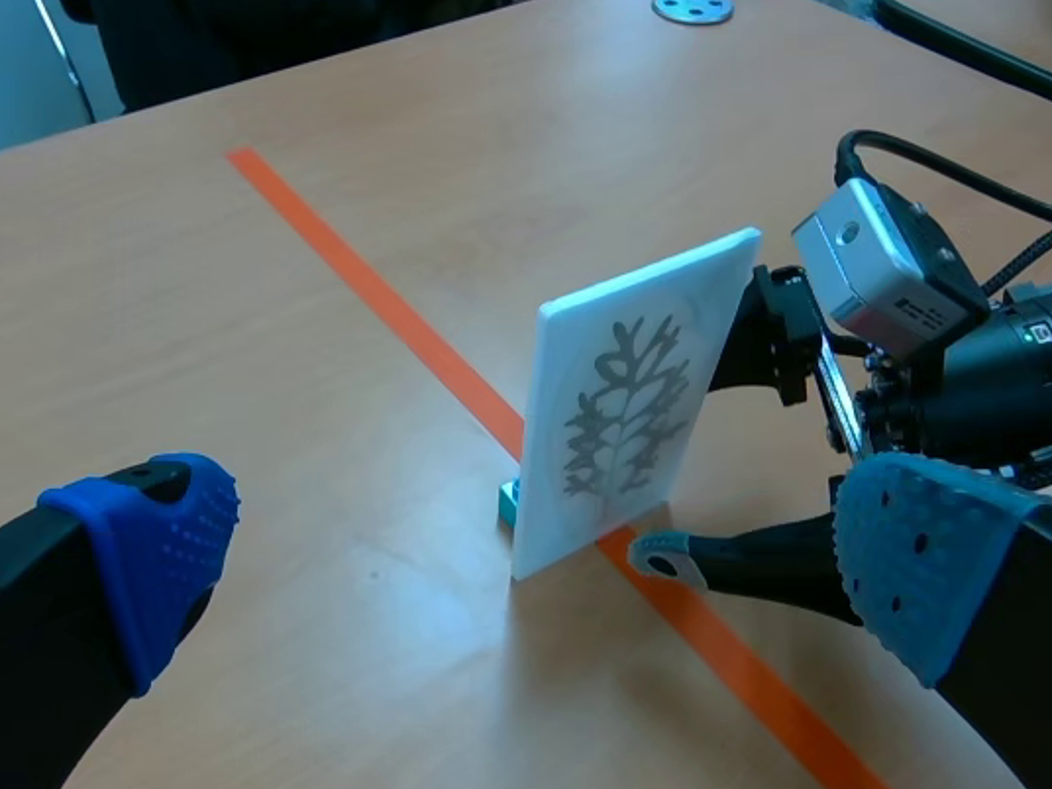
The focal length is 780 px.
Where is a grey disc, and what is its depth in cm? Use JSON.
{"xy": [689, 4], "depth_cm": 73.3}
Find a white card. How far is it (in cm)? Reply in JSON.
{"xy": [629, 348], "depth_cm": 25.8}
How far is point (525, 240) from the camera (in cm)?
49.4
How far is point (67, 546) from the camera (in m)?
0.08
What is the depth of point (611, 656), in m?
0.32
